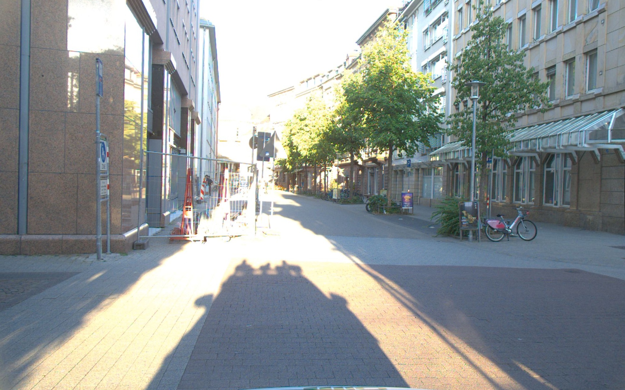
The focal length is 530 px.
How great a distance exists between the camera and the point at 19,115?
10.2 meters

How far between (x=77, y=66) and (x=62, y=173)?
6.73ft

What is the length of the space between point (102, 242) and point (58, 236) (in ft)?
4.32

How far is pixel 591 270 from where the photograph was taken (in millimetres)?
11120

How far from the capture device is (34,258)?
9.77m

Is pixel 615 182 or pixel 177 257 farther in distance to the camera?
pixel 615 182

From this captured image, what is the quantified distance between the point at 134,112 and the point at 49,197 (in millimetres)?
2612

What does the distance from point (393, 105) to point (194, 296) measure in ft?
80.4

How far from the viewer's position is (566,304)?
24.2ft

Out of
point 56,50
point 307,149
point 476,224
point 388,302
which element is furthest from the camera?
point 307,149

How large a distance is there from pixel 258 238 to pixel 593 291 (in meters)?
8.22

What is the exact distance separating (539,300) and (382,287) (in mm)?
2327

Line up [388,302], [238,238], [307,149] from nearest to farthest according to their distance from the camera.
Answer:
1. [388,302]
2. [238,238]
3. [307,149]

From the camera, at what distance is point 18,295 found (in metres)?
7.11

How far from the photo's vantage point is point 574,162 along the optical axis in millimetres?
21482

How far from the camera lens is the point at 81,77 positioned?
10446 millimetres

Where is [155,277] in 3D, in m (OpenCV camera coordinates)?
(-2.59, 1.30, 8.40)

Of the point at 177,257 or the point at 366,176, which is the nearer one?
the point at 177,257

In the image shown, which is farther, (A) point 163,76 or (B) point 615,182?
(B) point 615,182

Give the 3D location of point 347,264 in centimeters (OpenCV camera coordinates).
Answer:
(63, 142, 1085)

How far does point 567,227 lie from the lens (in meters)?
20.8

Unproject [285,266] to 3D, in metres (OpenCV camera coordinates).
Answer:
(-0.61, 1.35, 10.02)

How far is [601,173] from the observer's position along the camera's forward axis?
1987 centimetres
